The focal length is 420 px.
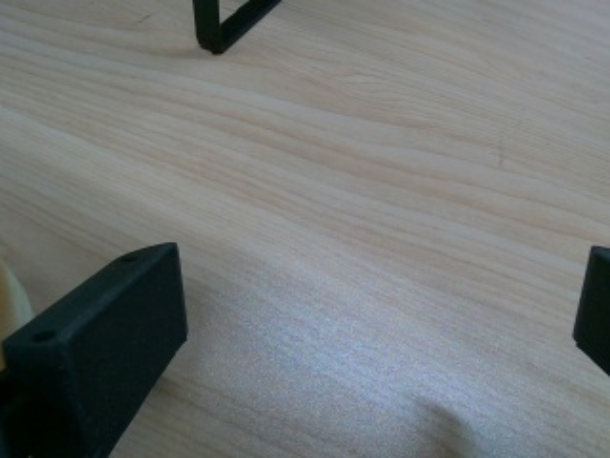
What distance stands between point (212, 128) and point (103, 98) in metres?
0.064

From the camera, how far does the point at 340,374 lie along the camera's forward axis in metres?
0.162

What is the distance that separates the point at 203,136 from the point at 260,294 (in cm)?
10.1

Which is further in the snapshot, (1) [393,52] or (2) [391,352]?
(1) [393,52]

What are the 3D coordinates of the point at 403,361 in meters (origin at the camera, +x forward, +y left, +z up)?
(0.167, -0.040, -0.054)

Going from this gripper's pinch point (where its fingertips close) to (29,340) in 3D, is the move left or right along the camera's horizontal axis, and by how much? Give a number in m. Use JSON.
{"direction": "left", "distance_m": 0.057}

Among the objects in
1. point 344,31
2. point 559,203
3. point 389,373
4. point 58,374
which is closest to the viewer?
point 58,374

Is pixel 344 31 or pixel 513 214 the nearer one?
pixel 513 214

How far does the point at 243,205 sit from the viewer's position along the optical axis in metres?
0.207

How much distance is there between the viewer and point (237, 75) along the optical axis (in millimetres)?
267

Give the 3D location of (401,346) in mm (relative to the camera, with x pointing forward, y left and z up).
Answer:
(171, -40, -49)

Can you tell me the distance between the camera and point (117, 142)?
223mm

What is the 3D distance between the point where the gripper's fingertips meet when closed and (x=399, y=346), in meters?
0.076

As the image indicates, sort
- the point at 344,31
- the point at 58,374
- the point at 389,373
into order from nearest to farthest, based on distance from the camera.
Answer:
the point at 58,374 < the point at 389,373 < the point at 344,31

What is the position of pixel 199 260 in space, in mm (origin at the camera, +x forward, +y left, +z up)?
(185, 46, -14)

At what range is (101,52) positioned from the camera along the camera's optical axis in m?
0.266

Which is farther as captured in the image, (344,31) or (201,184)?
(344,31)

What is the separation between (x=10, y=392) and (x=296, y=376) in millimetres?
111

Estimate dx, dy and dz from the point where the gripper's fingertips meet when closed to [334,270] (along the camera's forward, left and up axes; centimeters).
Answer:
(7.9, 0.5, -1.2)

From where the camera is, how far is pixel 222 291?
17.8 cm

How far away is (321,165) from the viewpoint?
229 millimetres

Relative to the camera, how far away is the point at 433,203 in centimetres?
22.1

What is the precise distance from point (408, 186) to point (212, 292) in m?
0.120

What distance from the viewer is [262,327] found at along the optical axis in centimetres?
17.0

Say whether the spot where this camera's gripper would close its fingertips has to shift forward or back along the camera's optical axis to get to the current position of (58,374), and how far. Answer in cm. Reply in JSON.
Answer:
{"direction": "back", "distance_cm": 5.1}

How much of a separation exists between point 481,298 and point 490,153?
0.108m

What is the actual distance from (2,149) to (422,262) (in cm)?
21.0
